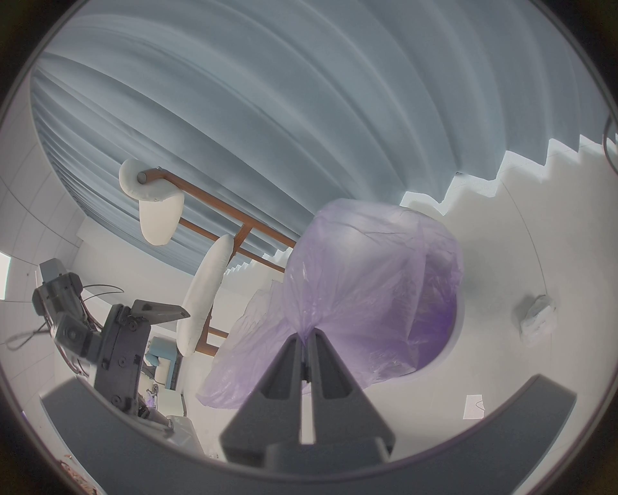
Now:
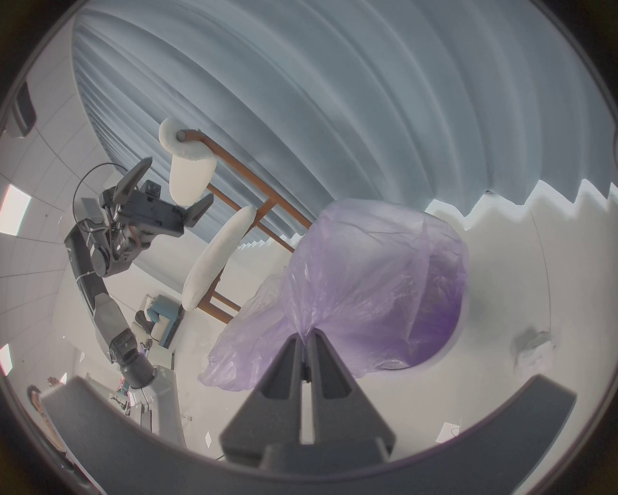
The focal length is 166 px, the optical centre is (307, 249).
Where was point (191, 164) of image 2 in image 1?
[158, 205]
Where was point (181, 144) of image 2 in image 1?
[143, 187]
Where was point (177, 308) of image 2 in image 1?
[174, 347]
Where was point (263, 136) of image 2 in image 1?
[226, 161]
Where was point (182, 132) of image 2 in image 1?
[143, 174]
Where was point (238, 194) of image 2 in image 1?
[213, 222]
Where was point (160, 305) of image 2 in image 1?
[157, 347]
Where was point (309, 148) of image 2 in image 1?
[274, 165]
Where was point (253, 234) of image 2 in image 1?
[236, 258]
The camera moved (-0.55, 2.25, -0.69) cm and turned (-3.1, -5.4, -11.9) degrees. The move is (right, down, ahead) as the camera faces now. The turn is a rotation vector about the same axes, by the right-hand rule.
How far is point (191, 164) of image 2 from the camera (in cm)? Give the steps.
Same point in image 1: (158, 205)
Lens distortion: too large to triangulate
Depth by eye ≈ 50.2 cm
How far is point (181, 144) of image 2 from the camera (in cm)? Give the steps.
Same point in image 1: (143, 187)
Lens distortion: too large to triangulate
Depth by eye ≈ 28.5 cm
